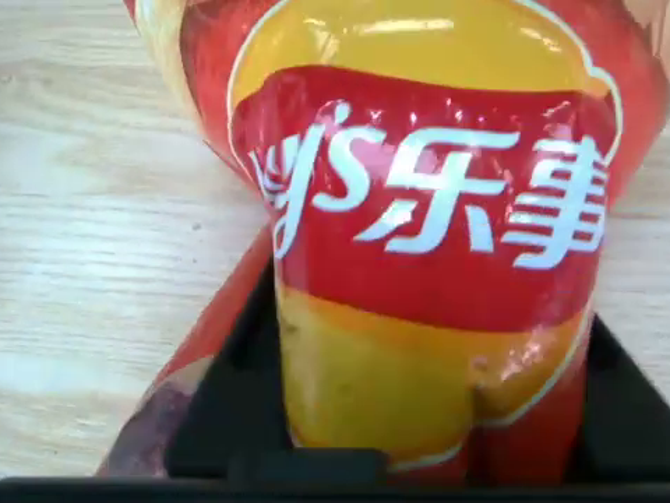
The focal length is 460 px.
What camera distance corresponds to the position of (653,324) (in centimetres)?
14.9

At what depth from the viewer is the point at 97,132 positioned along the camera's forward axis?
0.710 ft

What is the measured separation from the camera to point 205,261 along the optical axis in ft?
0.620

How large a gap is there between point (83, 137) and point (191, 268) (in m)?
0.087

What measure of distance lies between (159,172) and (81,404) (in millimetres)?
98

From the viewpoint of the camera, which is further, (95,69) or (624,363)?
(95,69)

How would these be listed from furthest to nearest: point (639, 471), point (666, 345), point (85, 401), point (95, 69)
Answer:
point (95, 69) > point (85, 401) > point (666, 345) > point (639, 471)

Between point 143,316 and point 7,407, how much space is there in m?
0.066

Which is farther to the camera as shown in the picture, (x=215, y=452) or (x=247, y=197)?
(x=247, y=197)

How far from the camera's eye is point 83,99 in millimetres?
222

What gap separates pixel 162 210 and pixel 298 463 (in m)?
0.158

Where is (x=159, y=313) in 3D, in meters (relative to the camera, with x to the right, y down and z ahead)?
(-0.069, 0.025, 0.189)

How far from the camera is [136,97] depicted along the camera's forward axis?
0.706 feet

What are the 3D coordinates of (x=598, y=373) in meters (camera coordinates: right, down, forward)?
(0.048, 0.022, 0.078)

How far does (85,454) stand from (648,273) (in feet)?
0.724

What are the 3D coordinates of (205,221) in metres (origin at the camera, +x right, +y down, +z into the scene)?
(-0.052, -0.012, 0.193)

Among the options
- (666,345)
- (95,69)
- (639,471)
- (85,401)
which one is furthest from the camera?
(95,69)

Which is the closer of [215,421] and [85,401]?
[215,421]

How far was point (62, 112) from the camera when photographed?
22.4 centimetres

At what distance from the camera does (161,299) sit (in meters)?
0.190

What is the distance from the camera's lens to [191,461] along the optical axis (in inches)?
2.67

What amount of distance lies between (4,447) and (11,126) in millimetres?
145

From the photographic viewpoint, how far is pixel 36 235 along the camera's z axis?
0.693ft
